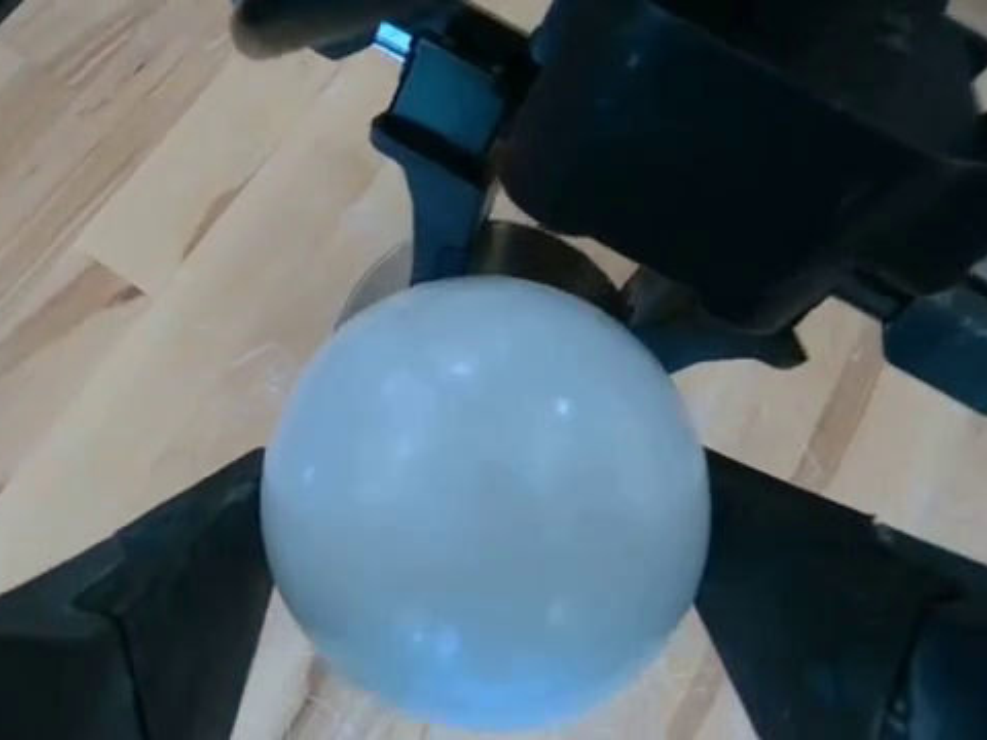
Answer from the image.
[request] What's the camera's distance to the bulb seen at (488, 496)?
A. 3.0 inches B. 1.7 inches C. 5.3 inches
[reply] A.
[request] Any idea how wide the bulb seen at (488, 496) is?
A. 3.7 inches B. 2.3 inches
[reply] B.
